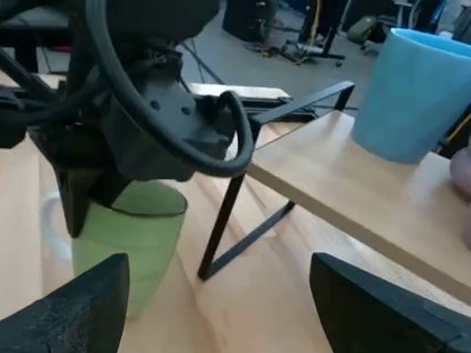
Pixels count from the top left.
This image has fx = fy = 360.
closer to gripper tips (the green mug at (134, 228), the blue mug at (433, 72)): green mug
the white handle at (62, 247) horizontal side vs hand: left
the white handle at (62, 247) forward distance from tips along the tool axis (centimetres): 23.9
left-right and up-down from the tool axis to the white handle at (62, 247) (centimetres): 14.2 to the left, then 11.7 down
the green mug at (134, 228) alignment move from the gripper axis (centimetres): 5.0 to the left, then 4.9 down
